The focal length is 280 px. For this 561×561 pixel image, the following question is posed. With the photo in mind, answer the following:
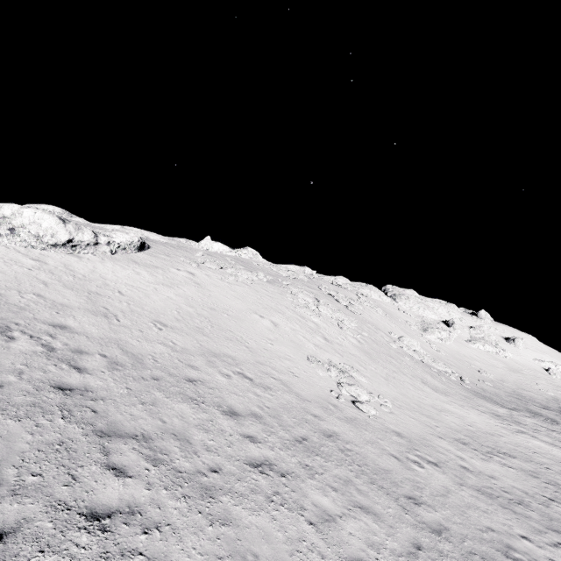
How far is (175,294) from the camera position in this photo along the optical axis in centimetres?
1945

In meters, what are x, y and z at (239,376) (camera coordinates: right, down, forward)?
(-1.87, 4.41, 12.90)

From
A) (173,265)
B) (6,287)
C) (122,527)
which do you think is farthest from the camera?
(173,265)

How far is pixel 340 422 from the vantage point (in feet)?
41.3

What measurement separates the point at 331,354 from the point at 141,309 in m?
13.1

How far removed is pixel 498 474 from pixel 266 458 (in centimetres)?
1263

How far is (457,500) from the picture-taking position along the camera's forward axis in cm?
1032

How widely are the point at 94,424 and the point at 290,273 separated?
3276 cm

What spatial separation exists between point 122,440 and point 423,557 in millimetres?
8329

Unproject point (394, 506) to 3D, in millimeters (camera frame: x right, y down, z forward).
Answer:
(3551, 7060, 8773)

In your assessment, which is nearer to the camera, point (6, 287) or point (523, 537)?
point (523, 537)

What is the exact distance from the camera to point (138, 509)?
549cm

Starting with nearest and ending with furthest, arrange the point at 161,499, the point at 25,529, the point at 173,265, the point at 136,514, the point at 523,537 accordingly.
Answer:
1. the point at 25,529
2. the point at 136,514
3. the point at 161,499
4. the point at 523,537
5. the point at 173,265

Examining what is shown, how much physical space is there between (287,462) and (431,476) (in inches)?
265

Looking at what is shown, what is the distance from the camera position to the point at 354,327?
2875cm

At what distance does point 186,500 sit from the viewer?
20.1 ft

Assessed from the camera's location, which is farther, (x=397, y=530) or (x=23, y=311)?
(x=23, y=311)

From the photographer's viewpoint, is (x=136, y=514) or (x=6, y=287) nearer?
(x=136, y=514)

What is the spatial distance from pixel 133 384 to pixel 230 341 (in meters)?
7.08

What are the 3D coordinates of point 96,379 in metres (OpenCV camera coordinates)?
(-5.77, 3.13, 8.82)

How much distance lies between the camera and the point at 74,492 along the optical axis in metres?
5.31

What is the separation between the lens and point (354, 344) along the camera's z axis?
24.5m

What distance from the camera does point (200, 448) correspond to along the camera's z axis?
788 centimetres
